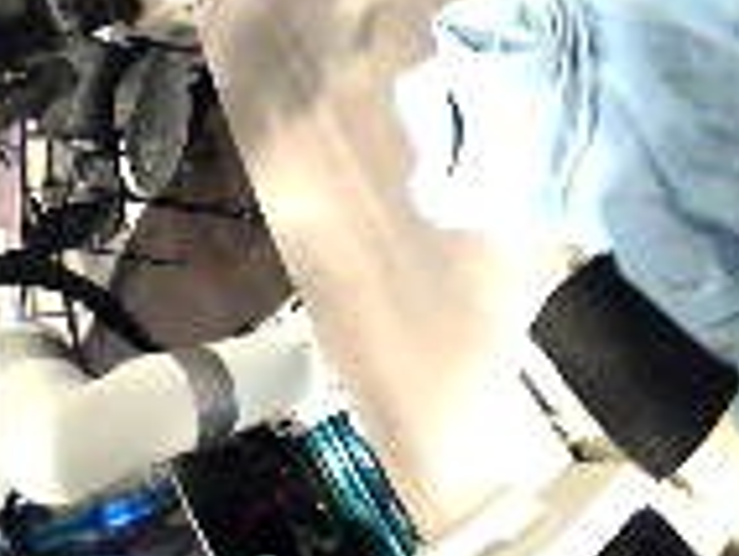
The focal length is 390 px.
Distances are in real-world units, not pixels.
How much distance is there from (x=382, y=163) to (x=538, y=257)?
123 mm

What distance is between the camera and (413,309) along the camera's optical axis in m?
0.266

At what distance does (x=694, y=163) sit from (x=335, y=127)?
240mm

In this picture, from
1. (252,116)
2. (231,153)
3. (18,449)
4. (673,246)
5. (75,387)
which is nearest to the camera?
(673,246)

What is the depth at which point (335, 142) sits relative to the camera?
0.953 ft

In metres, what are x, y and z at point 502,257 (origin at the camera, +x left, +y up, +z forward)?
(-0.078, 0.011, 0.226)

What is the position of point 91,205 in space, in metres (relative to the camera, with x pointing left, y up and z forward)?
(1.105, 0.260, 1.321)

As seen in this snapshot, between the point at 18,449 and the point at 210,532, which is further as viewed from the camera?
the point at 210,532

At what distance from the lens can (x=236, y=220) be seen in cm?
167.7

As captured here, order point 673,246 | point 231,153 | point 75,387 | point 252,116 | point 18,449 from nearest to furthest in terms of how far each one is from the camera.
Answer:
1. point 673,246
2. point 18,449
3. point 75,387
4. point 252,116
5. point 231,153

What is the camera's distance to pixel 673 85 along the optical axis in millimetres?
119

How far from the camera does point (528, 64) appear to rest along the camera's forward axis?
122 mm

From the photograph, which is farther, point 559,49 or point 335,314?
point 335,314

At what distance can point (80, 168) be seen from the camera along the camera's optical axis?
49.94 inches

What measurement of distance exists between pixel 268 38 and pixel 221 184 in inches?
60.20

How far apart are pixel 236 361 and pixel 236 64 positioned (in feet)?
1.000

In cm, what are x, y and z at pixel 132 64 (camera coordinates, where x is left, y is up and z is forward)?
(89.6, 78.4, 118.4)

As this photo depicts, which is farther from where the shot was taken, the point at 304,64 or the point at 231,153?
the point at 231,153

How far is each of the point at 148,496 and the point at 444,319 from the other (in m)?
0.765

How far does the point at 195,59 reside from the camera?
1.391 m

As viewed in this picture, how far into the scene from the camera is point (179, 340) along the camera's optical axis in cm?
215.6

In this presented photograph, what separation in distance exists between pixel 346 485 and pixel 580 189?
0.430 metres

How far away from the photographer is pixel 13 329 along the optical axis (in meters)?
0.250
